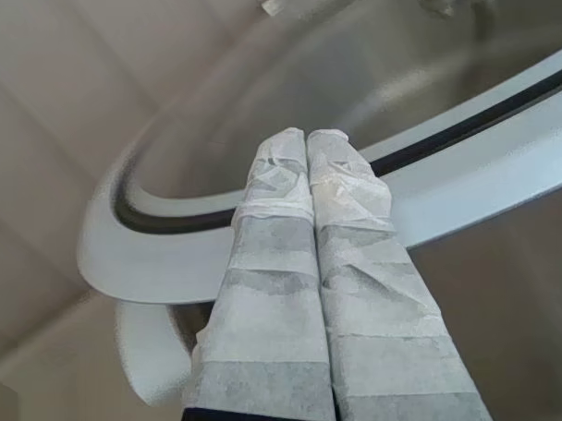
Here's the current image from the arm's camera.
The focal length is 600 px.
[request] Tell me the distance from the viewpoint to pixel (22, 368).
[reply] 47.6 centimeters
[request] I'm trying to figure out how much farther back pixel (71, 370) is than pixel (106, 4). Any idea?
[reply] 6.1 centimeters
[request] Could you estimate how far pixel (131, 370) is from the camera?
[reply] 29.8 centimeters
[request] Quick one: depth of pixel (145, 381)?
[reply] 29.8 centimeters
